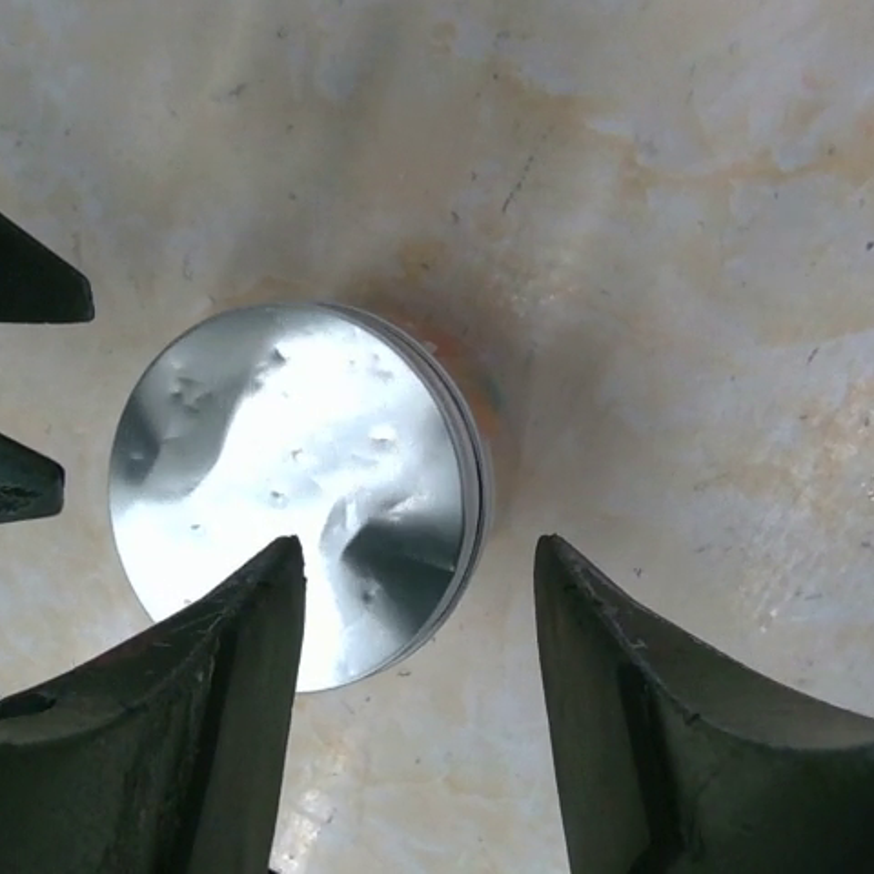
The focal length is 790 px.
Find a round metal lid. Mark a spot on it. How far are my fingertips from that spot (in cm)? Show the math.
Where the fingertips would meet: at (420, 551), depth: about 14.9 cm
Round metal lid: at (294, 428), depth: about 16.2 cm
Ahead = object depth - fingertip depth = 16.2 - 14.9 = 1.3 cm
Right of the fingertips: about -2.6 cm
Down from the fingertips: about -2.3 cm
Distance = sqrt(ahead^2 + right^2 + down^2) = sqrt(1.3^2 + (-2.6)^2 + (-2.3)^2) = 3.7 cm
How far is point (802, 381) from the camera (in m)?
0.199
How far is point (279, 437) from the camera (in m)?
0.163
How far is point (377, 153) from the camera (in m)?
0.216
